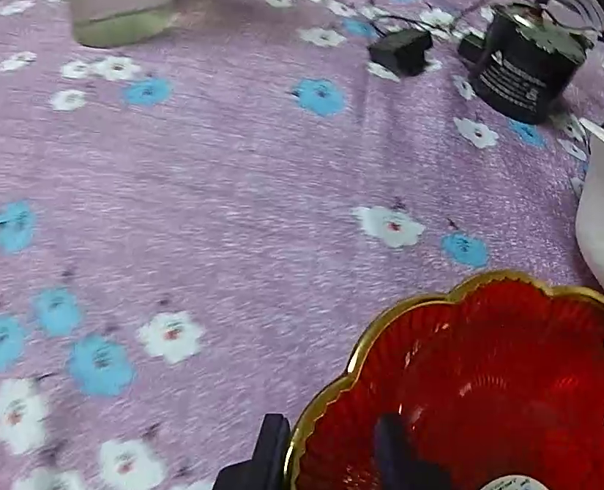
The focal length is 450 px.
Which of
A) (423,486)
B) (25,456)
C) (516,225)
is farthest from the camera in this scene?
(516,225)

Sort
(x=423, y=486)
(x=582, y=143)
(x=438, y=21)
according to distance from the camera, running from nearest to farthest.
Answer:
(x=423, y=486), (x=582, y=143), (x=438, y=21)

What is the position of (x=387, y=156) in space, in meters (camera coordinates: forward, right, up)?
(0.201, 0.039, 0.041)

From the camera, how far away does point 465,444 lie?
12.4 centimetres

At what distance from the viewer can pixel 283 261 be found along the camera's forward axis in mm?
162

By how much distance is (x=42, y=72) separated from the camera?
0.207 m

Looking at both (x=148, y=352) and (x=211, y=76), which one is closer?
(x=148, y=352)

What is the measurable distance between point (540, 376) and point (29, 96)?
0.262 m

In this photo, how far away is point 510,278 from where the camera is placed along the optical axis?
0.424 feet

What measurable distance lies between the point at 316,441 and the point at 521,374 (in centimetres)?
7.7

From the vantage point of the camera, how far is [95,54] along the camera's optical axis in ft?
0.721

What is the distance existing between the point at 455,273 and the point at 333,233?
50 millimetres

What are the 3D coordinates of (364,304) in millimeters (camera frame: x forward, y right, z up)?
(156, 22, -21)

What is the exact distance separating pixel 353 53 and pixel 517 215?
133 mm

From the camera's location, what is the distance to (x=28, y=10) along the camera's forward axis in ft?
0.787

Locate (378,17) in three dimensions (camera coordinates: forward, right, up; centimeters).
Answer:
(27.4, 4.8, 15.6)

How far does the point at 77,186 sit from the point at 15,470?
111 millimetres

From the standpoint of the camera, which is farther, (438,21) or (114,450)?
(438,21)

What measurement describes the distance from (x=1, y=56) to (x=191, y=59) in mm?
124

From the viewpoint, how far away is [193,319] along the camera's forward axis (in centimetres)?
14.6

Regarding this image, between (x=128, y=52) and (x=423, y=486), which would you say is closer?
(x=423, y=486)

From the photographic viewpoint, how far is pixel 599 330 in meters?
0.130

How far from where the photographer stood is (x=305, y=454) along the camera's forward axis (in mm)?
96
